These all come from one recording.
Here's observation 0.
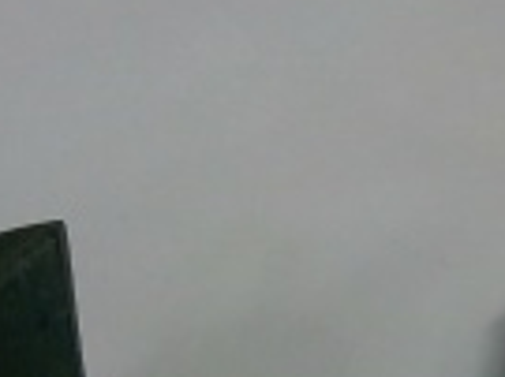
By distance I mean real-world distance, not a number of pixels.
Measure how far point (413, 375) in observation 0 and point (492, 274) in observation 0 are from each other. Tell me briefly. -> 3.8 cm or so.
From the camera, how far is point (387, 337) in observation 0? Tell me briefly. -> Roughly 20.6 cm from the viewpoint.
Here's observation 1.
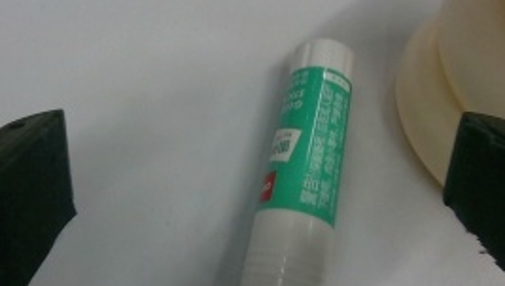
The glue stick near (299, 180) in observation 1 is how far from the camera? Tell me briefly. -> Looks like 13.2 cm.
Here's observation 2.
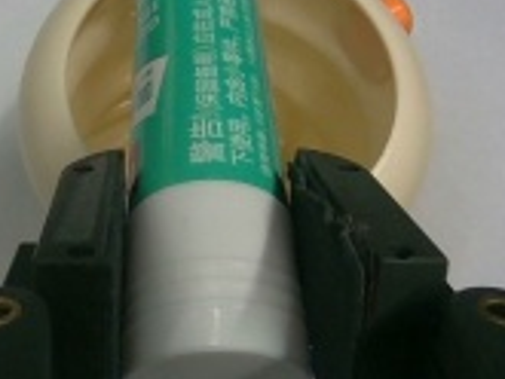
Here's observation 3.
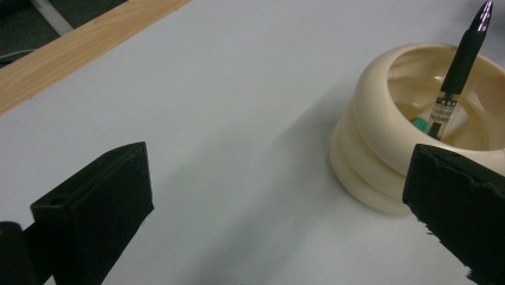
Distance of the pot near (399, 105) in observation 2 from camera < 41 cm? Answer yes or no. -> Yes
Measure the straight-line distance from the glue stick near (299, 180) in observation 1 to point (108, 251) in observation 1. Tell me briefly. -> I'd say 6.8 cm.
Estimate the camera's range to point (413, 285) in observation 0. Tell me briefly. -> Roughly 21.5 cm.
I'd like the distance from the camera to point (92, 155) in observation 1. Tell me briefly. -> Point (92, 155) in observation 1 sits about 15.0 cm away.
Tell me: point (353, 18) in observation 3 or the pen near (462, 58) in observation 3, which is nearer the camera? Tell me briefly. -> The pen near (462, 58) in observation 3 is nearer.
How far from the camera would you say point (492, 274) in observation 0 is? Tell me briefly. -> 21.5 cm from the camera.
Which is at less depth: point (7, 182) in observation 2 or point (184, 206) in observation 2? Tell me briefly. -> Closer: point (184, 206) in observation 2
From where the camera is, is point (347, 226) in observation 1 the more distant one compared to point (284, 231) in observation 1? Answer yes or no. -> Yes
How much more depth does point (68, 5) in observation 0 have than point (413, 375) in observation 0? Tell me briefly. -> About 9.5 cm further away.
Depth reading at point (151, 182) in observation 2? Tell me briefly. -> 9.7 cm, roughly.
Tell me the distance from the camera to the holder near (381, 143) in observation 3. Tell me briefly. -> Roughly 15.1 cm.
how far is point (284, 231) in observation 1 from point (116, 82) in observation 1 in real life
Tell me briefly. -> Close to 9.2 cm.
